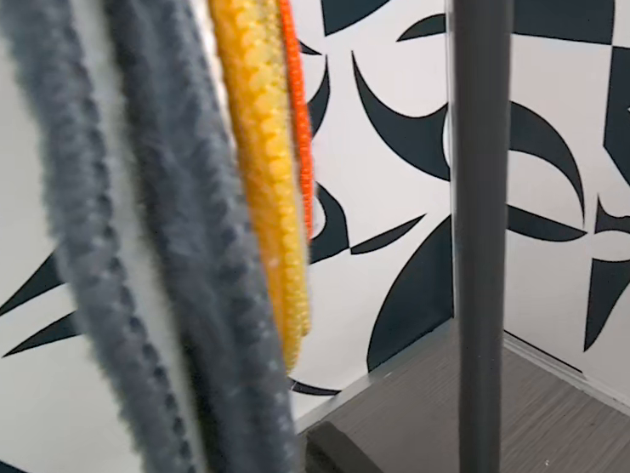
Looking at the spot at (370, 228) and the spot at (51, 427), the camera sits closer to the spot at (51, 427).
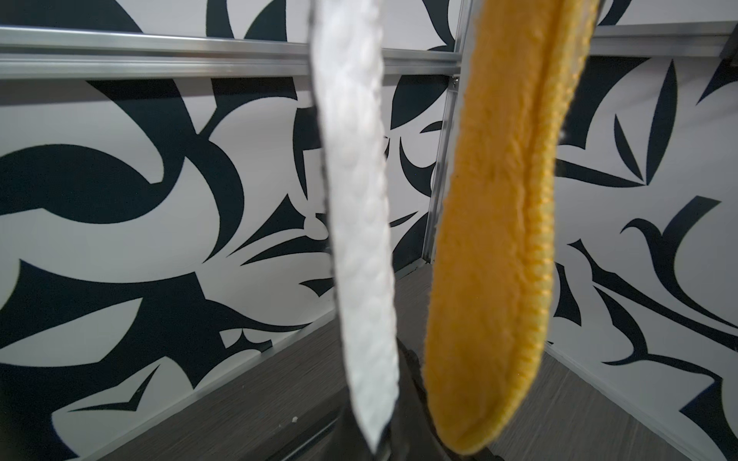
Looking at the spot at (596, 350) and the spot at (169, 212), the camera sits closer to the spot at (169, 212).
